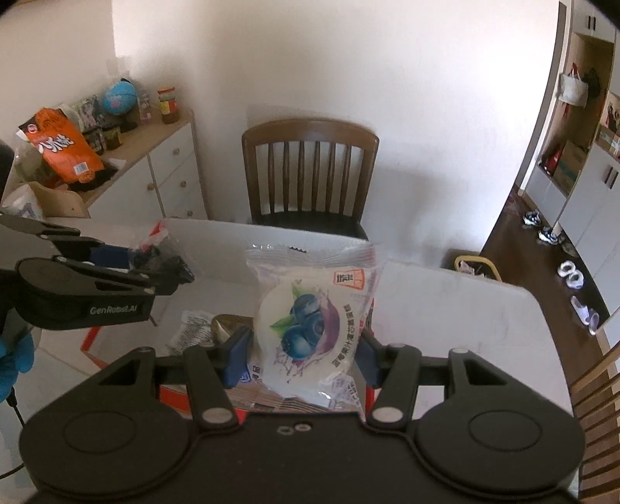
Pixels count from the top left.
Prompt: camera to the blueberry pastry packet seen at (x=310, y=330) distance pls
Reply in plain English.
Response: It's 0.125 m away.

Prompt: between the surface at (x=527, y=365) and the surface at (x=291, y=141) which is further from camera
Reply in plain English.
Response: The surface at (x=291, y=141), it's more distant.

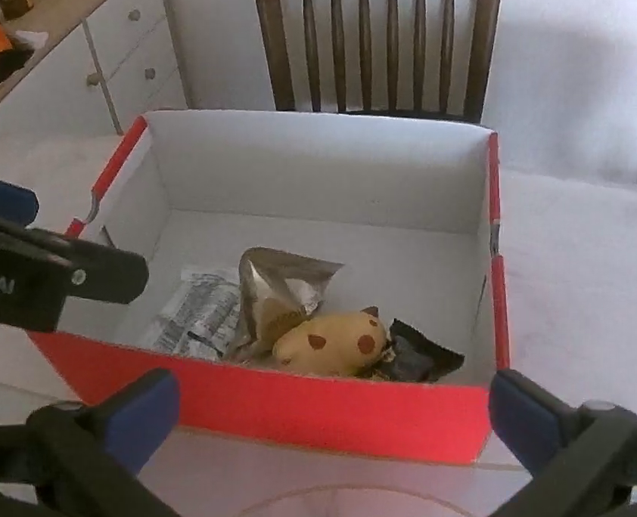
Prompt: camera to the brown wooden slat-back chair seen at (x=380, y=32) distance pls
Reply in plain English.
Response: It's 1.030 m away.

Prompt: between the surface at (x=169, y=287) and the surface at (x=305, y=51) which is further from camera
Reply in plain English.
Response: The surface at (x=305, y=51), it's more distant.

